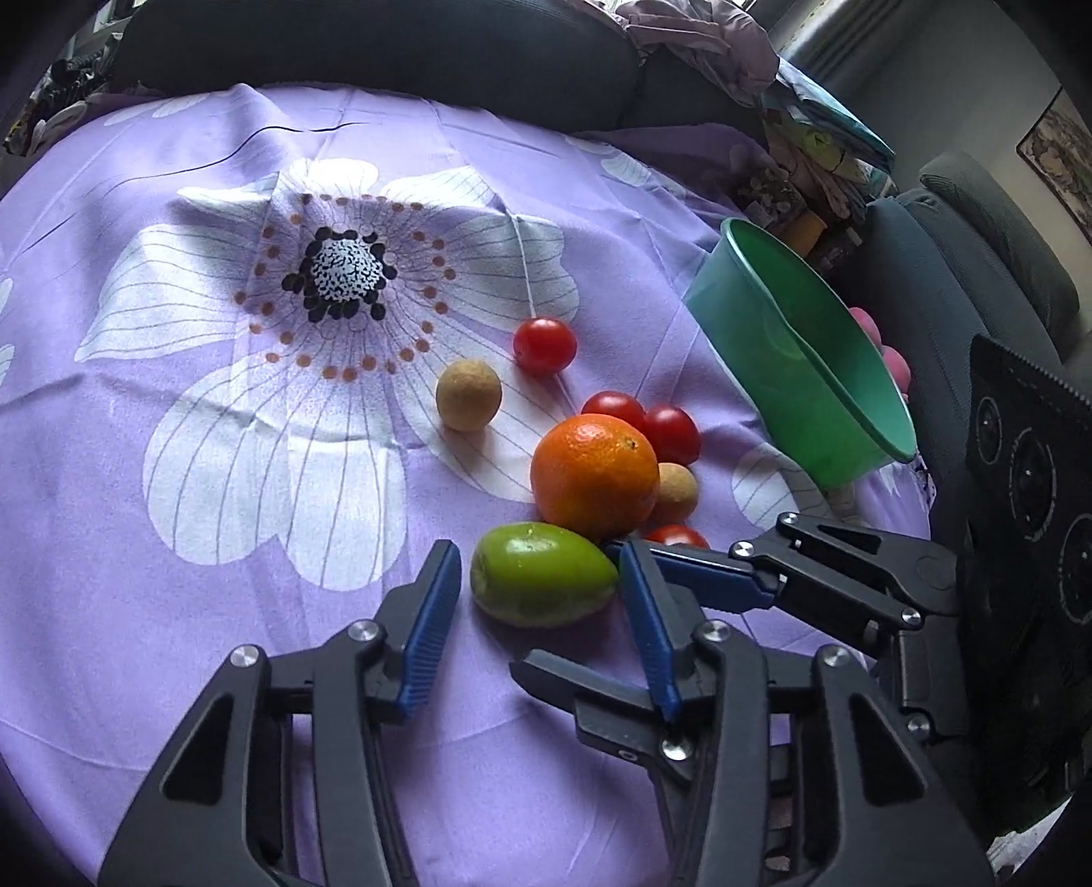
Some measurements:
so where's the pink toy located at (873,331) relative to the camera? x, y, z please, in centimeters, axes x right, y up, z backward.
(50.4, 17.8, -48.5)
